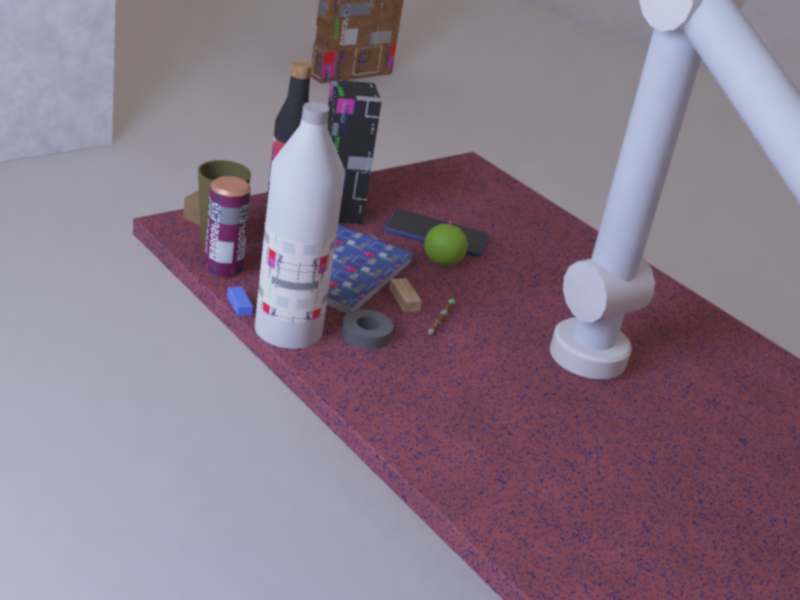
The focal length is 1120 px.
Input: is the block at (x=240, y=301) behind the phone at (x=422, y=225) depth-wise
Return a boolean.
Output: false
Input: Camera-to-pen at (x=441, y=317) range? [feet]
Output: 5.0
Input: For this image, determine the depth of the bottle at (x=300, y=234). [feet]
Output: 4.4
Input: Point (x=614, y=367) nearer to the lens than point (x=176, y=188)? Return a boolean.
Output: true
Input: Which is farther out, point (x=518, y=359) or point (x=467, y=229)?
Output: point (x=467, y=229)
Input: Point (x=235, y=179) — depth? [feet]
Output: 4.9
Input: Which object, point (x=476, y=237) or point (x=648, y=558), has more distance to the camera?
Output: point (x=476, y=237)
